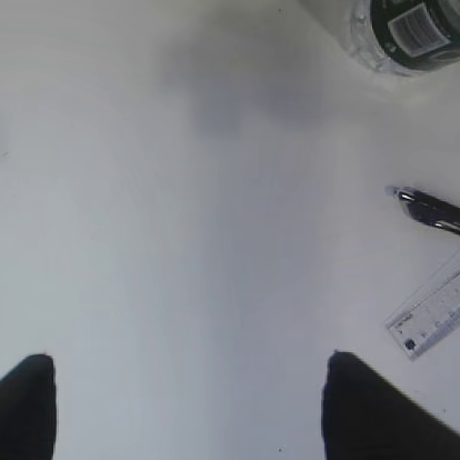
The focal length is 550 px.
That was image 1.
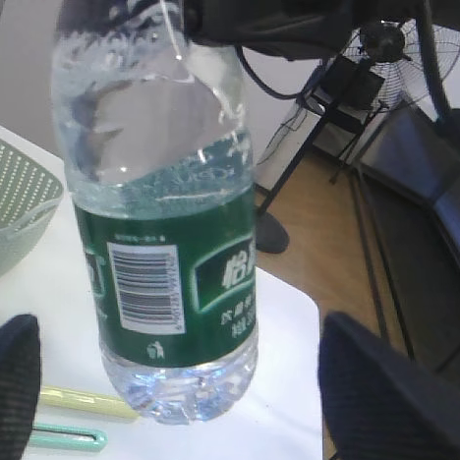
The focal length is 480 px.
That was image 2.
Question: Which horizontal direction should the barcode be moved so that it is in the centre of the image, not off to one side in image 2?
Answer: right

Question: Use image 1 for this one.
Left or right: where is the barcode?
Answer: right

